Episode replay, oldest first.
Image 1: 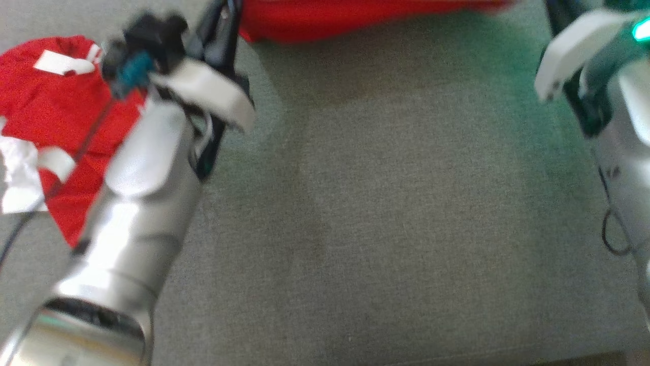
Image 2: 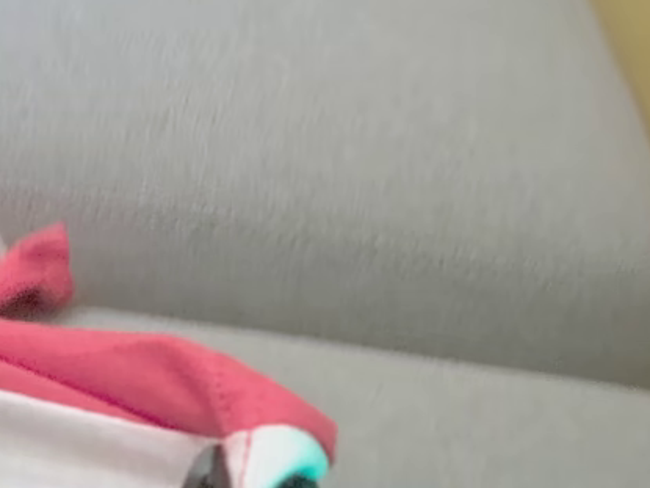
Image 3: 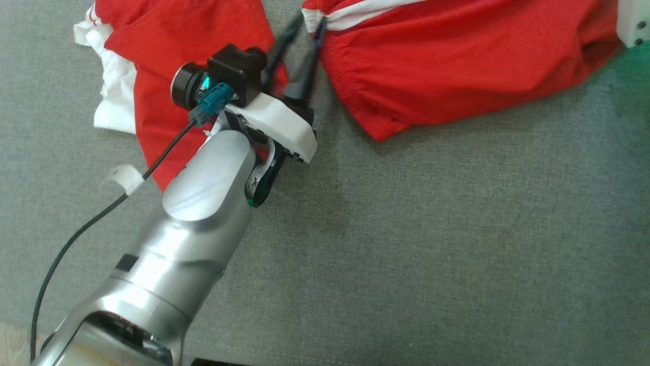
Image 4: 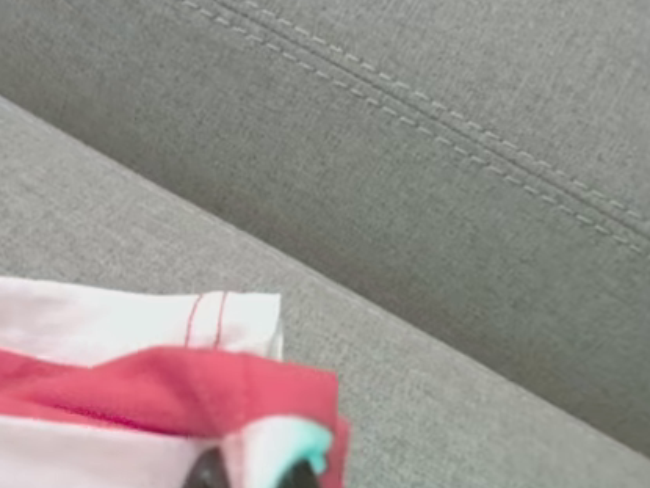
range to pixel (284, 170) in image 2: 40 cm
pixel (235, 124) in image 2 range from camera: 41 cm
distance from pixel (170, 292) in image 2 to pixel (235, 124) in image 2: 9 cm
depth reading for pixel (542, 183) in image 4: 27 cm
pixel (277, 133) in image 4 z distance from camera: 28 cm
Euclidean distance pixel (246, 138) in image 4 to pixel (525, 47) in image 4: 10 cm
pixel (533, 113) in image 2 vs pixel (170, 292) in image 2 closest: pixel (170, 292) in image 2
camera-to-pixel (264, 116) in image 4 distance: 28 cm
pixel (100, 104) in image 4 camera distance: 29 cm
